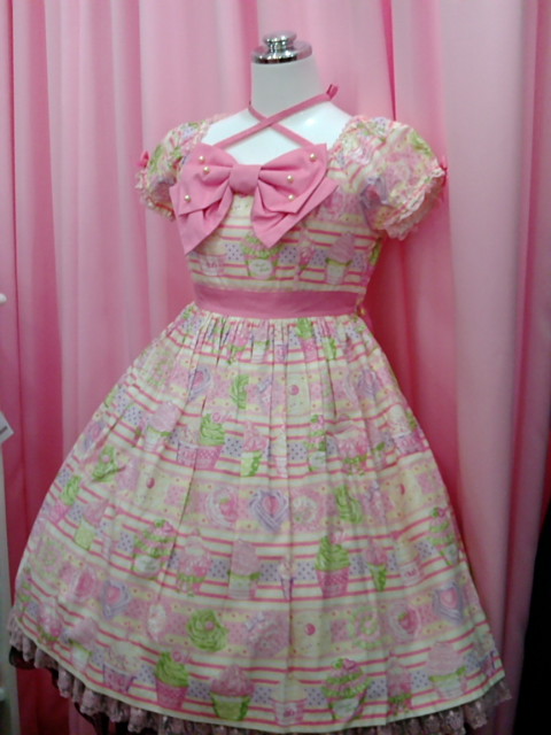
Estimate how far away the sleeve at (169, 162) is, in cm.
129.5
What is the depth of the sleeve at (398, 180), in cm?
111.5
